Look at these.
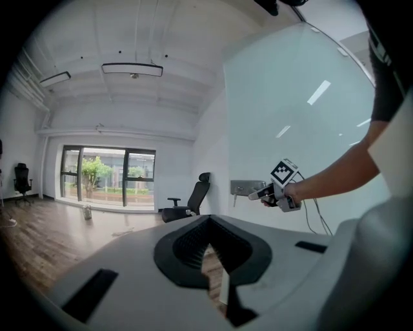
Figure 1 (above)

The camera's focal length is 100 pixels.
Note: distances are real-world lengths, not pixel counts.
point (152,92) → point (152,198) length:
3.16 m
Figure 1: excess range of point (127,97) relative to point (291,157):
1.63 m
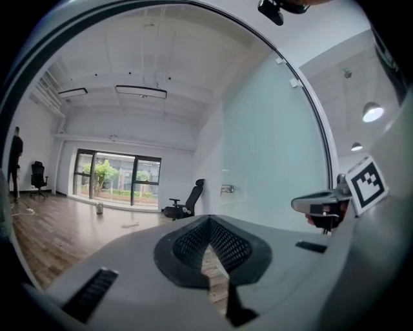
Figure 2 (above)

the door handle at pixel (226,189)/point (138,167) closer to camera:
the door handle at pixel (226,189)
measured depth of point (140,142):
2.50 m
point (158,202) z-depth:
2.88 m
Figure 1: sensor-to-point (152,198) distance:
2.68 m
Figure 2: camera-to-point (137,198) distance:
2.89 m
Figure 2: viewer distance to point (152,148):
3.03 m
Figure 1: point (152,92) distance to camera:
2.19 m
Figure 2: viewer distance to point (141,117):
2.83 m
